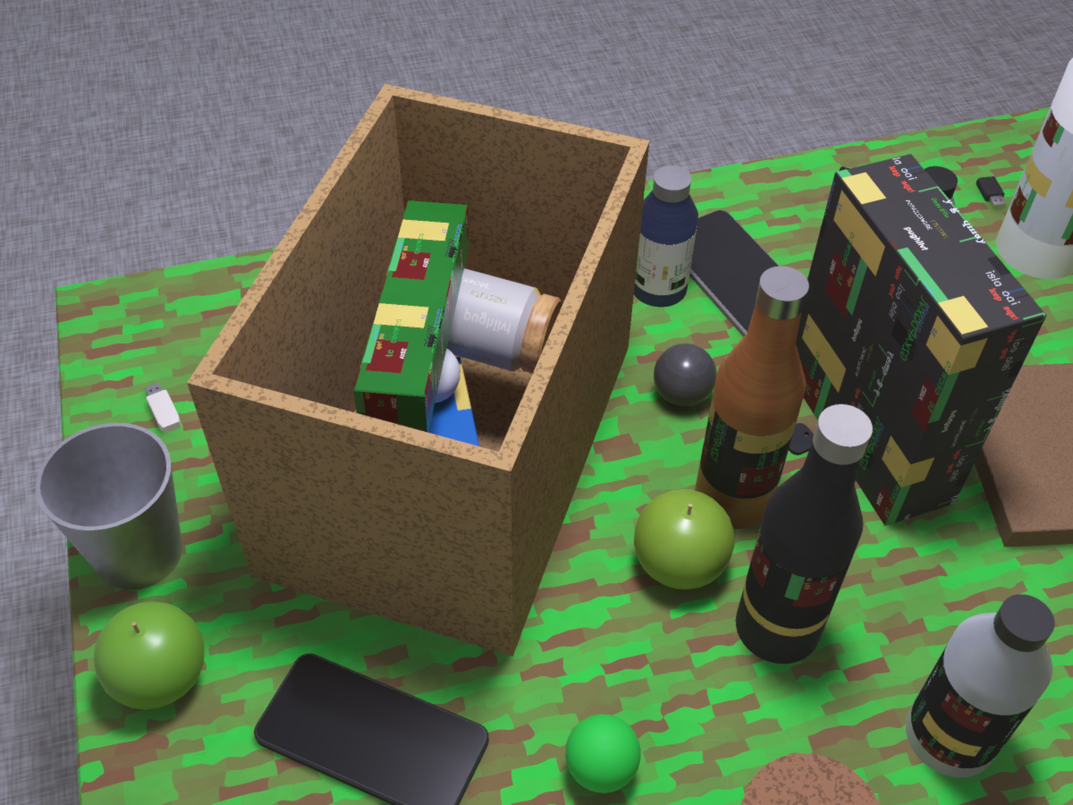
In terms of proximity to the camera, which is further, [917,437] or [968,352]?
[917,437]

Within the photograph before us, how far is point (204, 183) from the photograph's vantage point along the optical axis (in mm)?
2141

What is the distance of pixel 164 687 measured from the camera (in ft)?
2.577

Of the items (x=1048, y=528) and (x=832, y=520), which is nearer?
(x=832, y=520)

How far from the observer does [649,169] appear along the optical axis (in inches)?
85.70

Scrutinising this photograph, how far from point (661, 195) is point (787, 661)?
1.232ft

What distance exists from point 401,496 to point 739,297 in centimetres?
43.6

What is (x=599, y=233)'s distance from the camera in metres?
0.798

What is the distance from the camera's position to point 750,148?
221.5 cm

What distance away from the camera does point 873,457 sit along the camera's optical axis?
0.908m

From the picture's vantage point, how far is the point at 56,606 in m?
1.616

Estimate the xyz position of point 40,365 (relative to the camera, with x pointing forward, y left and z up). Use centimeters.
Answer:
(187.7, 76.0, 5.7)

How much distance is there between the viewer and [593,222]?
918mm

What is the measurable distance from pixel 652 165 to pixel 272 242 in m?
0.680

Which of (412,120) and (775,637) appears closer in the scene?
(775,637)

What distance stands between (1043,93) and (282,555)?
1.992 metres

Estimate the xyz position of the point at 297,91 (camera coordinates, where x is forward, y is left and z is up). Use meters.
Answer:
(2.306, 0.451, 0.585)
